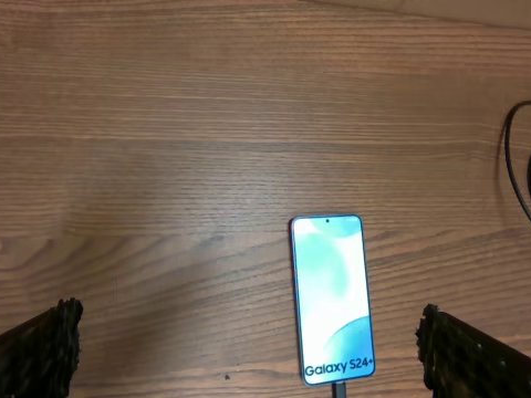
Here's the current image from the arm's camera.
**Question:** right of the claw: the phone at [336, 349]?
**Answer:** yep

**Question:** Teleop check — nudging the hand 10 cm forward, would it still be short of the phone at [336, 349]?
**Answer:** yep

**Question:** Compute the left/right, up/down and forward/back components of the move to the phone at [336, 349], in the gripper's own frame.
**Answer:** right 8.0 cm, then down 20.7 cm, then forward 17.4 cm

